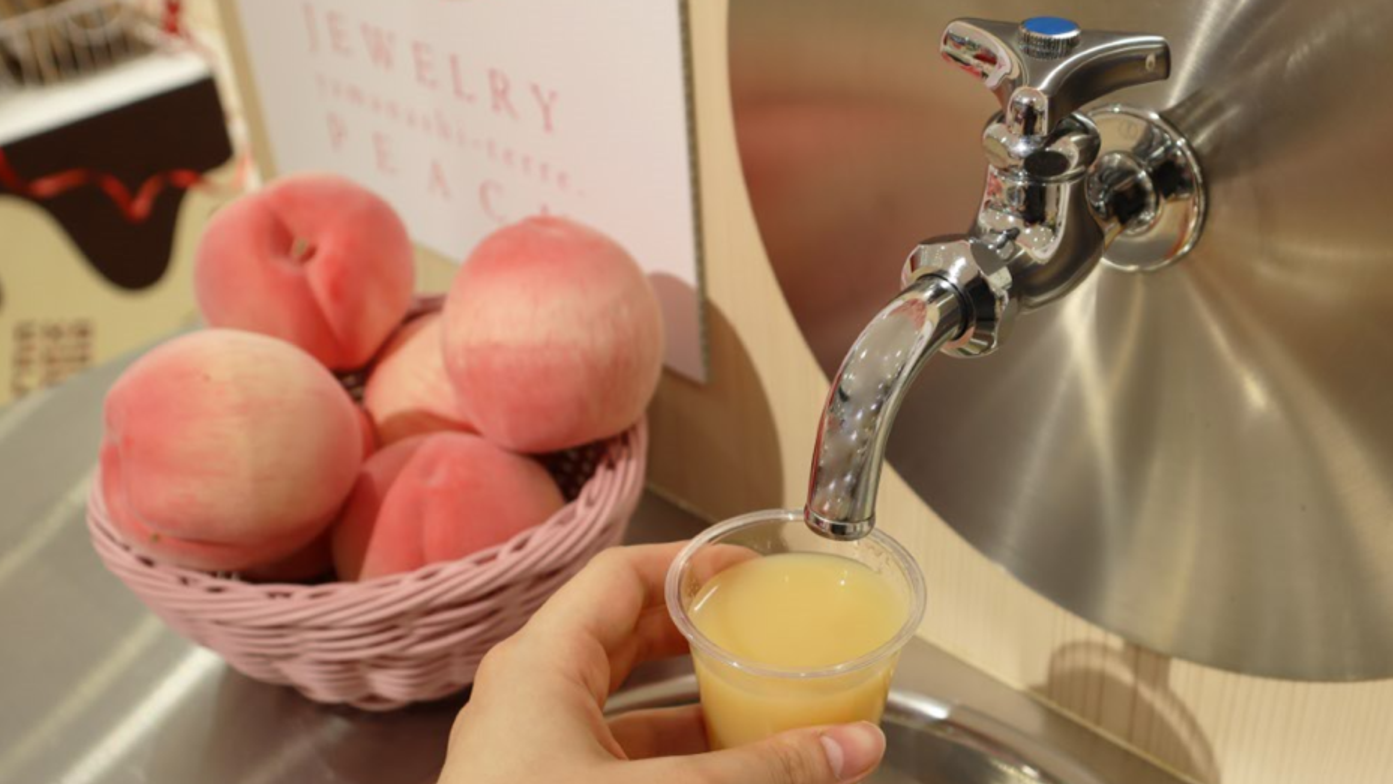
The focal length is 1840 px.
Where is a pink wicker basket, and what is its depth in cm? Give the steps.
Pixel: (395, 609)
Edge pixels: (167, 624), (621, 538)
Apparent span = sqrt((621 - 167)**2 + (624 - 538)**2) = 462 px
Actual span ~ 16.7 cm
Depth = focal length * actual span / apparent span = 1840 * 16.7 / 462 = 66.5 cm
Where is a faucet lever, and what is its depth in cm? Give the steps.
Pixel: (1051, 65)
Edge pixels: (940, 53), (1170, 69)
Apparent span = sqrt((1170 - 940)**2 + (69 - 53)**2) = 231 px
Actual span ~ 5.9 cm
Depth = focal length * actual span / apparent span = 1840 * 5.9 / 231 = 47.0 cm
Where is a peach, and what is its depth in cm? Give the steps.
Pixel: (227, 450)
Edge pixels: (99, 469), (360, 429)
Apparent span = sqrt((360 - 99)**2 + (469 - 429)**2) = 264 px
Actual span ~ 9.5 cm
Depth = focal length * actual span / apparent span = 1840 * 9.5 / 264 = 66.2 cm
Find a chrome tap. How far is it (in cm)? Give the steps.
Pixel: (1012, 228)
Edge pixels: (808, 523), (1150, 38)
Apparent span = sqrt((1150 - 808)**2 + (523 - 38)**2) = 593 px
Actual span ~ 15.8 cm
Depth = focal length * actual span / apparent span = 1840 * 15.8 / 593 = 49.0 cm
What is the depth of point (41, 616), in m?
0.792
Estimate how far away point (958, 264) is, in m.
0.489
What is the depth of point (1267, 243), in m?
0.524
